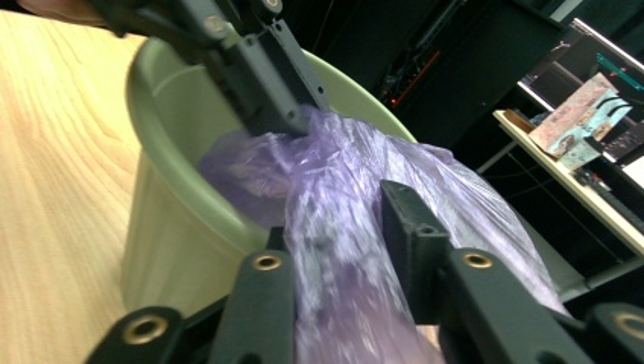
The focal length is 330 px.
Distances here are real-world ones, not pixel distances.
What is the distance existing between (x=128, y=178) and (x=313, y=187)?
30.8 centimetres

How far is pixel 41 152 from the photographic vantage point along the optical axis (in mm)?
304

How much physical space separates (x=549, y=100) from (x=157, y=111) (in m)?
1.84

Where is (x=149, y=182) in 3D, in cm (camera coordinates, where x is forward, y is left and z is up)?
(16.5, 8.6, 0.0)

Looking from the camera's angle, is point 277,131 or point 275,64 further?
point 275,64

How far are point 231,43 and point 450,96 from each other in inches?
72.59

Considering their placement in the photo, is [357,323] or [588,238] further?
[588,238]

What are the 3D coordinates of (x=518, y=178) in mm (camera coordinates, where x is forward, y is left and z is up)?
(1813, -1089, 22)

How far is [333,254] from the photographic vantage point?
8.2 centimetres

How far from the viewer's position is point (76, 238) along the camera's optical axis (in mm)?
271

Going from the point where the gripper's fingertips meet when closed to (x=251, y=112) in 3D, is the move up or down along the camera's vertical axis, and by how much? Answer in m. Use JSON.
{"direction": "up", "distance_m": 0.028}

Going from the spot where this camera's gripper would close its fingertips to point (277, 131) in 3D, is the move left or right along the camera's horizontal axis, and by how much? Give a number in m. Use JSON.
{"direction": "left", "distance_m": 0.022}

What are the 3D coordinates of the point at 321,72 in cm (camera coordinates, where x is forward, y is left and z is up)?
(28.9, 0.0, 9.7)

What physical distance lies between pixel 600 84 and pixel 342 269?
1559 mm

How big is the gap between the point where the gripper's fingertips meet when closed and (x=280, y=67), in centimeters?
5.7

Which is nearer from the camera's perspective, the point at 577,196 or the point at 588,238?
the point at 577,196

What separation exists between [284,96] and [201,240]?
0.09 m

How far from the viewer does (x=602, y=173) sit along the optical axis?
60.14 inches

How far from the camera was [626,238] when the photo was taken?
1210mm

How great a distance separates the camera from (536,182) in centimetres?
176.7

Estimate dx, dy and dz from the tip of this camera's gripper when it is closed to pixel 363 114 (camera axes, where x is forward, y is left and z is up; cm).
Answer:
(18.6, -3.0, 6.8)

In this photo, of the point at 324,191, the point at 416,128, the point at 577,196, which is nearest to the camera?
the point at 324,191

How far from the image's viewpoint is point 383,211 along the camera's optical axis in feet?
0.30

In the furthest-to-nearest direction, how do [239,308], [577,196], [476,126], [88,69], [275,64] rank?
[476,126] > [577,196] > [88,69] > [275,64] > [239,308]

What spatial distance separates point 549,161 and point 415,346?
148.1 cm

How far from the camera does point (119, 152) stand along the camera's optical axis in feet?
1.14

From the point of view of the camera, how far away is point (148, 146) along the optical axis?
0.419 ft
